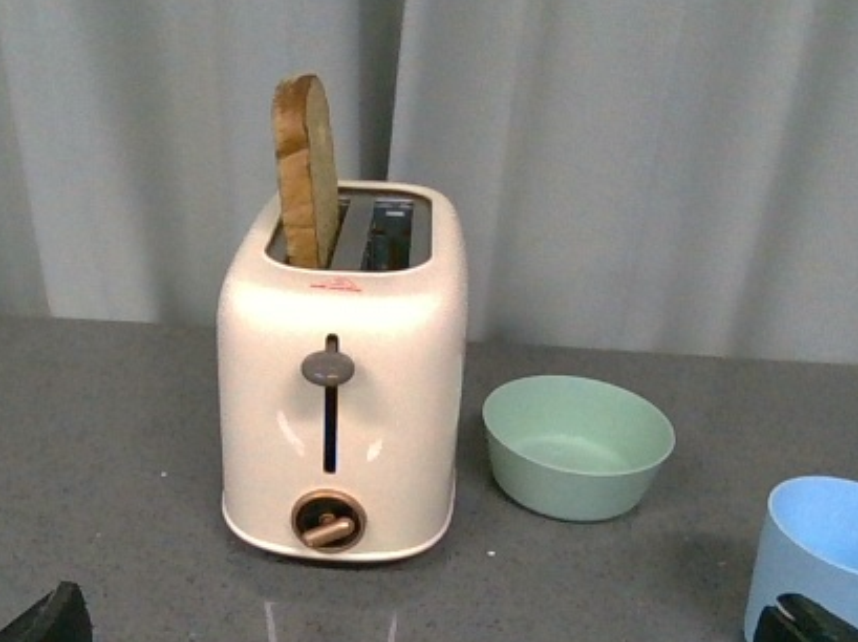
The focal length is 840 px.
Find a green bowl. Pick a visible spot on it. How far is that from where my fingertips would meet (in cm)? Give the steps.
Where the fingertips would meet: pixel (414, 618), depth ≈ 10.2 cm
Green bowl: pixel (577, 445), depth ≈ 58.6 cm
Ahead = object depth - fingertip depth = 58.6 - 10.2 = 48.4 cm
Right of the fingertips ≈ 15.7 cm
Down from the fingertips ≈ -1.9 cm
Total distance = √(ahead² + right² + down²) = √(48.4² + 15.7² + (-1.9)²) = 50.9 cm
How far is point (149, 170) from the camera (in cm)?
68.9
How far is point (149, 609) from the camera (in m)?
0.441
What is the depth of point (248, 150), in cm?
64.8
